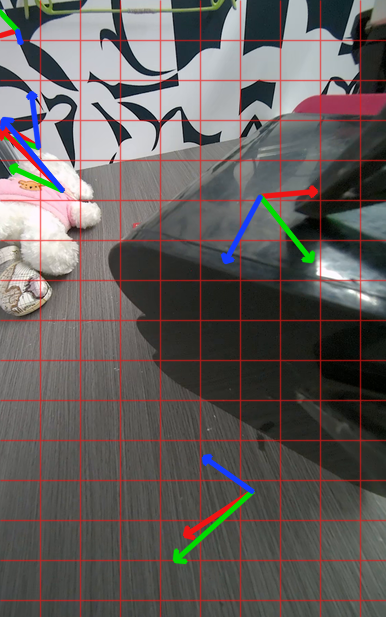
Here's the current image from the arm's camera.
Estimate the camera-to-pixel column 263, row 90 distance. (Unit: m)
0.668 m.

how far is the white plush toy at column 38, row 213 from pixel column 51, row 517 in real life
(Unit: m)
0.391 m.

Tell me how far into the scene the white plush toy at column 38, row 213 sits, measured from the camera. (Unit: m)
0.358 m.

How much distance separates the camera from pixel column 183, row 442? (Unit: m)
0.210 m.

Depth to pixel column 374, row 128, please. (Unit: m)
0.058 m.

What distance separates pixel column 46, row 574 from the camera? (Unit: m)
0.166 m.

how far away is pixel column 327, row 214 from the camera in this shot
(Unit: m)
0.088 m.

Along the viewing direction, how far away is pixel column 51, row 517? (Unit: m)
0.184 m.

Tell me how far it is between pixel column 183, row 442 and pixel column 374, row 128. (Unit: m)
0.231 m.

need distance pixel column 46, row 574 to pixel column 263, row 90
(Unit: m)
1.018 m.

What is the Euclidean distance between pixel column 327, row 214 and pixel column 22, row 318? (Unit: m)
0.359 m.

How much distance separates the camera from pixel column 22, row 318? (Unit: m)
0.315 m.

